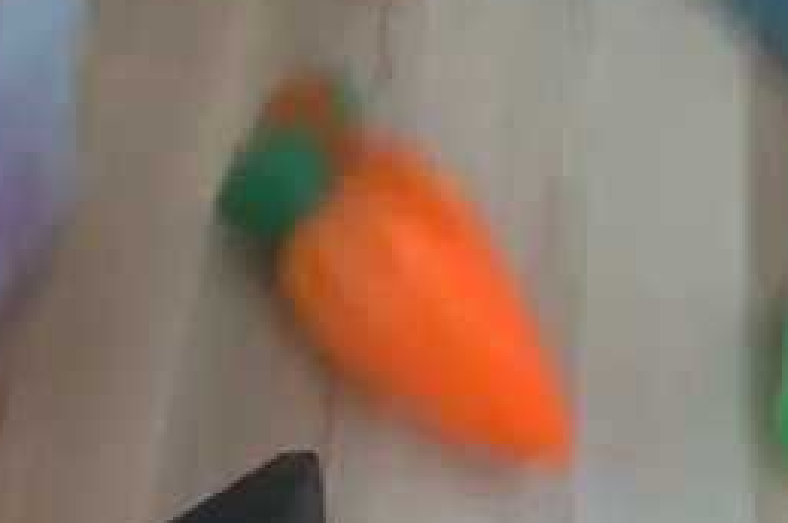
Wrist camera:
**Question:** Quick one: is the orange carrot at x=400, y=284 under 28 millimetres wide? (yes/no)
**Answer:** No

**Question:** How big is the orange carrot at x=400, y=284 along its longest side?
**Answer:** 8.0 centimetres

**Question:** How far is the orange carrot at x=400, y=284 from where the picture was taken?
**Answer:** 19.3 centimetres

